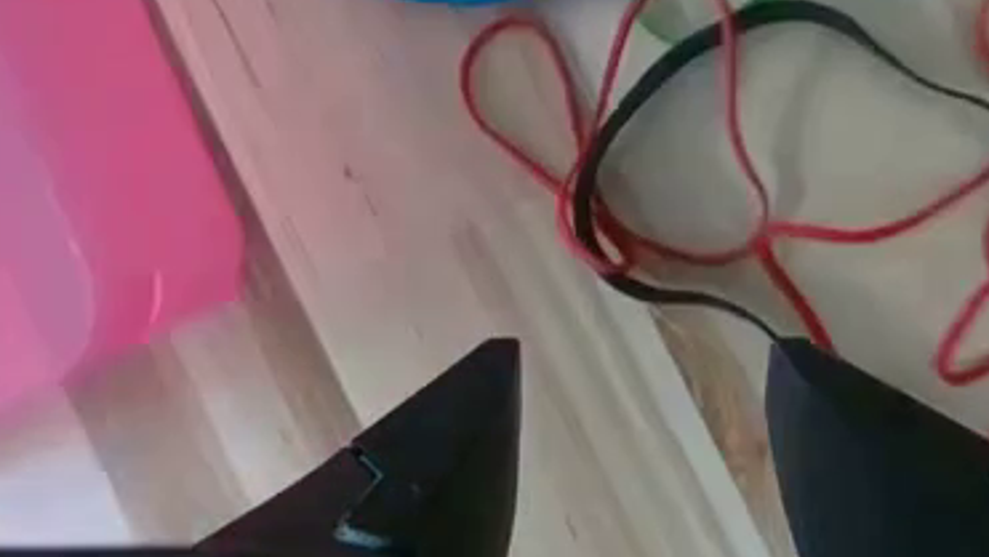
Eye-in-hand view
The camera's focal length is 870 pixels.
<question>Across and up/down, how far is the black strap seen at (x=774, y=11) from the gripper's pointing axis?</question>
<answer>Right 1.3 inches, up 1.4 inches.</answer>
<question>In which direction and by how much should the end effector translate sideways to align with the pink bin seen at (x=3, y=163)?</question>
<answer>Left 7.3 inches.</answer>
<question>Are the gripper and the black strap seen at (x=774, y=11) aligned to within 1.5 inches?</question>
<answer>No.</answer>
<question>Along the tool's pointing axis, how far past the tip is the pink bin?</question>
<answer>About 6.0 inches.</answer>
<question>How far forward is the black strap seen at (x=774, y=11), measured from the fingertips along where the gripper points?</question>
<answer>About 4.3 inches.</answer>
